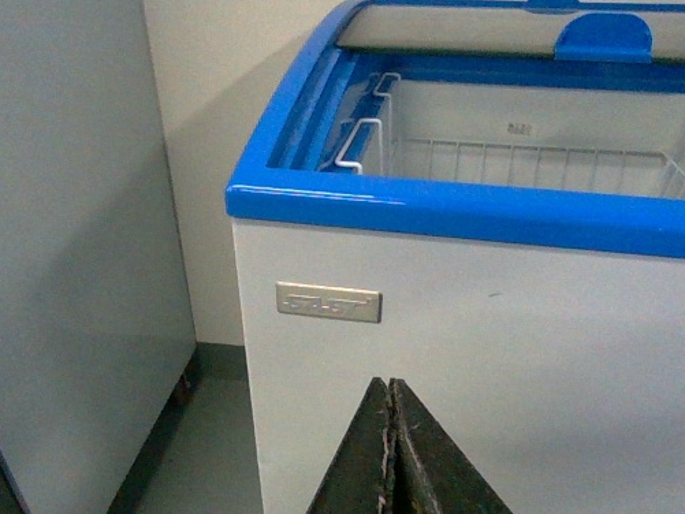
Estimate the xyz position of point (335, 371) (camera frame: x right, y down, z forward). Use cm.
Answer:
(-0.5, 8.4, 39.6)

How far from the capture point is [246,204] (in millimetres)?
339

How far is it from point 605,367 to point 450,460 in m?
0.32

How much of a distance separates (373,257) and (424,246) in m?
0.03

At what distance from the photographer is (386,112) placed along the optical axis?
626 millimetres

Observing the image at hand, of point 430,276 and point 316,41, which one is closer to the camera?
point 430,276

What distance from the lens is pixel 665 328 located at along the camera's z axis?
332 mm

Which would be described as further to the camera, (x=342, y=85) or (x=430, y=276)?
(x=342, y=85)

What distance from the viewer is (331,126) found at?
454 millimetres

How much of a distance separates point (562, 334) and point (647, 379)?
66 mm

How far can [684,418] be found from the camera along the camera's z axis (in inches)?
14.24

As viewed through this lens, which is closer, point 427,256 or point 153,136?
point 427,256

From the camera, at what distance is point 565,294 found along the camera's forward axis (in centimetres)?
33.3

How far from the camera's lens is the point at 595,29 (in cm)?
48.2

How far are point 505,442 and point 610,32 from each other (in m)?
0.36

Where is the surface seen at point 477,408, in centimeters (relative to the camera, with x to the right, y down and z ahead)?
(9.7, 10.9, 38.8)

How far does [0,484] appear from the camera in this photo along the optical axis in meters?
0.61
